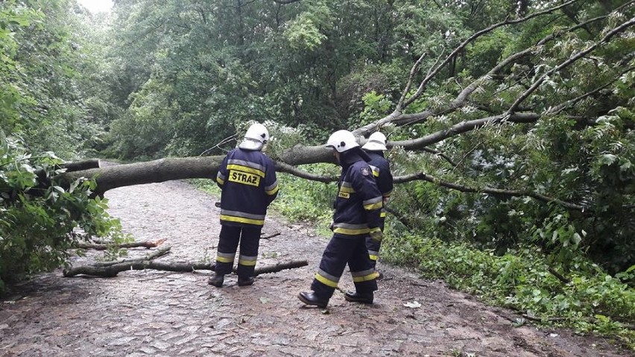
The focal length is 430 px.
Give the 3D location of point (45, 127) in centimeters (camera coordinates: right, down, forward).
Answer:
(-647, -122, 1027)

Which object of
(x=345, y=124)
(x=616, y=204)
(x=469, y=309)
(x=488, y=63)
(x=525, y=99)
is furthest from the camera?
(x=345, y=124)

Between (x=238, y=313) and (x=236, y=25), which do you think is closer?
(x=238, y=313)

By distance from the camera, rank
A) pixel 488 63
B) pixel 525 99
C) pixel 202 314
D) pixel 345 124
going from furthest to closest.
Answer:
pixel 345 124, pixel 488 63, pixel 525 99, pixel 202 314

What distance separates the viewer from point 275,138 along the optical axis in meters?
6.68

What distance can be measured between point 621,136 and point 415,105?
5.32 meters

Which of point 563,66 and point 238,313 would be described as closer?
point 238,313

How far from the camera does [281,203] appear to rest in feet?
38.0

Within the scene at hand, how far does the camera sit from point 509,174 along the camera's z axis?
23.9 ft

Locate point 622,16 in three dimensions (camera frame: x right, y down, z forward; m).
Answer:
(4.85, -2.57, 6.87)

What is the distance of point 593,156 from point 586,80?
57.9 inches

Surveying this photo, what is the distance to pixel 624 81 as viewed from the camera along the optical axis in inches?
246

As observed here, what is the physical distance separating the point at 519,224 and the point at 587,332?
3.05 m

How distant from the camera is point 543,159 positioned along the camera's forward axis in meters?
6.62

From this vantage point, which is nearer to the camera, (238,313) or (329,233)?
(238,313)

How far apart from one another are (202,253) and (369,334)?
3.57 m

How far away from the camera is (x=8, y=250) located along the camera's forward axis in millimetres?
4211

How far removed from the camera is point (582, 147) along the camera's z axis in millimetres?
6285

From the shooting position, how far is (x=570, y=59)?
6.46 metres

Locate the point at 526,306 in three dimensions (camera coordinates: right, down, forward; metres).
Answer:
(2.29, 1.41, 4.74)

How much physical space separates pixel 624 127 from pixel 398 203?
12.2 feet

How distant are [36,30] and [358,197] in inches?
408

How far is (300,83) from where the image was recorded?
56.1ft
